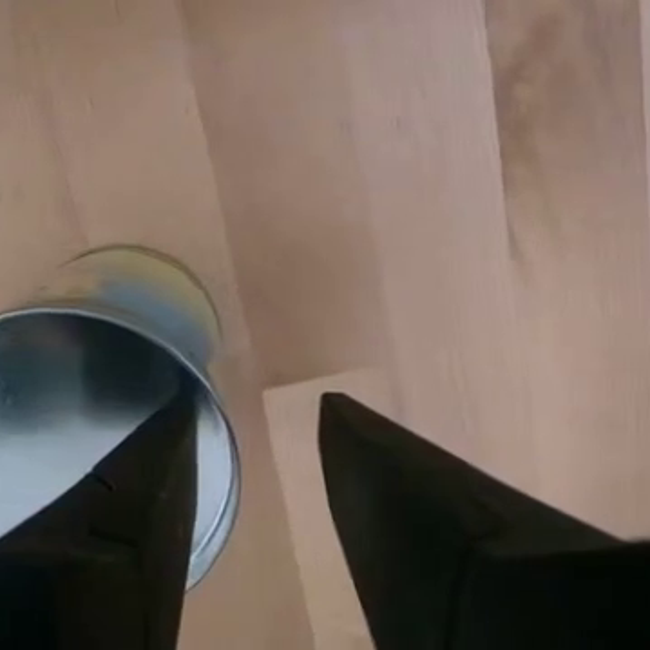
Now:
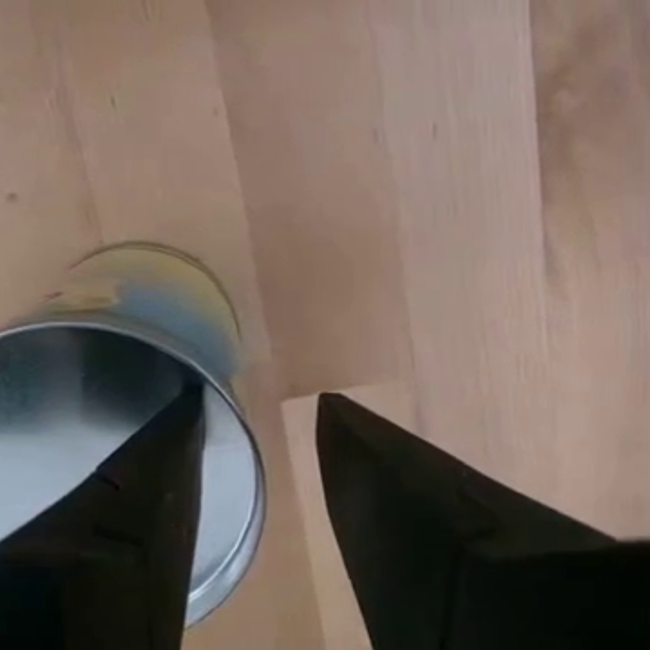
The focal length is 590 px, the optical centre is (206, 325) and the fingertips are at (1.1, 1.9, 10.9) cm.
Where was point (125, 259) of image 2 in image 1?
[109, 259]
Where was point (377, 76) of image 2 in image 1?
[343, 74]
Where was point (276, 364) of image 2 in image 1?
[256, 354]
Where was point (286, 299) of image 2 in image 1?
[265, 292]
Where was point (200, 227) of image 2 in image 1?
[178, 223]
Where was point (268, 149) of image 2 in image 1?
[242, 146]
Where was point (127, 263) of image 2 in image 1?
[110, 261]
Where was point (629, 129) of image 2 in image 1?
[583, 118]
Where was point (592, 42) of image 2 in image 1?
[545, 37]
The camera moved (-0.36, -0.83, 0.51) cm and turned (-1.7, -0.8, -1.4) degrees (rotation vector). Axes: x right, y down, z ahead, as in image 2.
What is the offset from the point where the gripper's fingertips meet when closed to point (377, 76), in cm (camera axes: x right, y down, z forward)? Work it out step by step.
In image 1: (343, 74)
Lens distortion: small
Corrected for the turn = (343, 74) rotated by (1.7, 0.8, 1.4) degrees = (360, 56)
Shift in y = 56 - 76 = -20 px
Pixels from centre = 56 - 325 = -269 px
Depth = (focal length · move down - pixels from centre · move ahead) / shift = (590 · (-0.83) - (-269) · 0.51) / (-20) = (-489.7 - (-137.19)) / (-20) = -352.51 / (-20) = 17.6 cm
Right of the camera = (x - centre x) · depth / focal length = (377 - 206) · 17.6 / 590 = 5.1 cm
Down from the camera = (y - centre y) · depth / focal length = (76 - 325) · 17.6 / 590 = -7.4 cm
From the fingertips = (right, down, depth) - fingertips = (5.1, -7.4, 17.6) - (1.1, 1.9, 10.9) = (4.0, -9.3, 6.7) cm
Between the fingers? no
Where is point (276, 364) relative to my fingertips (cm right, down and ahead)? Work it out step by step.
In image 1: (256, 354)
Lens distortion: small
Corrected for the turn = (256, 354) rotated by (1.7, 0.8, 1.4) degrees = (264, 338)
Shift in y = 338 - 364 = -26 px
Pixels from centre = 338 - 325 = 13 px
Depth = (focal length · move down - pixels from centre · move ahead) / shift = (590 · (-0.83) - 13 · 0.51) / (-26) = (-489.7 - 6.63) / (-26) = -496.33 / (-26) = 19.1 cm
Right of the camera = (x - centre x) · depth / focal length = (276 - 206) · 19.1 / 590 = 2.3 cm
Down from the camera = (y - centre y) · depth / focal length = (364 - 325) · 19.1 / 590 = 1.3 cm
From the fingertips = (right, down, depth) - fingertips = (2.3, 1.3, 19.1) - (1.1, 1.9, 10.9) = (1.2, -0.6, 8.2) cm
Between the fingers? no
